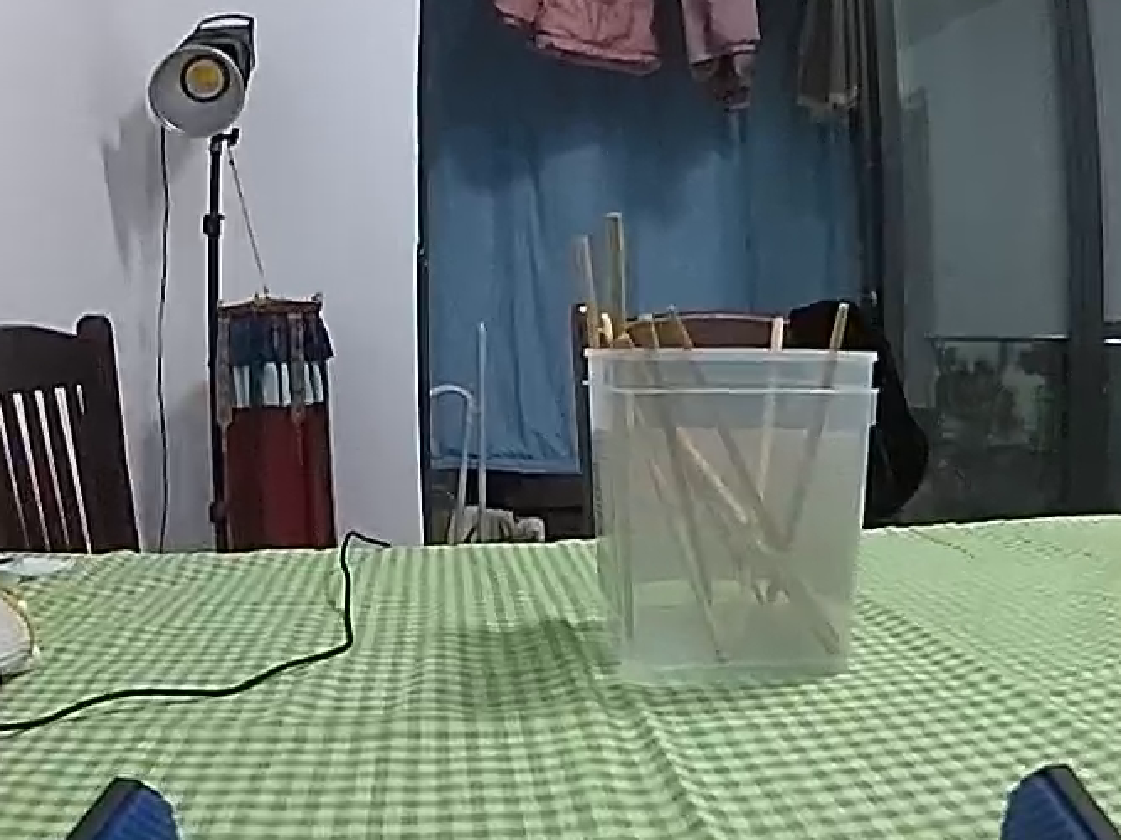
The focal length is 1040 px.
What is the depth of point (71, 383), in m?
1.136
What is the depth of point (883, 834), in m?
0.364
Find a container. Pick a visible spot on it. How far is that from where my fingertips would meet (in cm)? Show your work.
Where the fingertips would meet: pixel (580, 764), depth ≈ 13.1 cm
Container: pixel (730, 459), depth ≈ 52.6 cm
Ahead = object depth - fingertip depth = 52.6 - 13.1 = 39.5 cm
Right of the fingertips ≈ 7.6 cm
Down from the fingertips ≈ -5.3 cm
Distance = √(ahead² + right² + down²) = √(39.5² + 7.6² + (-5.3)²) = 40.6 cm
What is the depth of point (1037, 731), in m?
0.454
